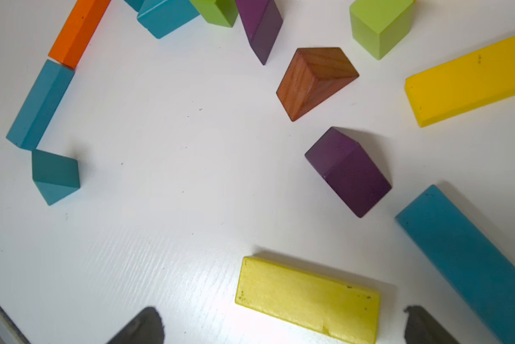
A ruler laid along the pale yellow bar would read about 0.089 m.
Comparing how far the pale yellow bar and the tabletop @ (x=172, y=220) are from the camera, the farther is the tabletop.
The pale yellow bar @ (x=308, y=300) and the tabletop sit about 0.124 m from each other.
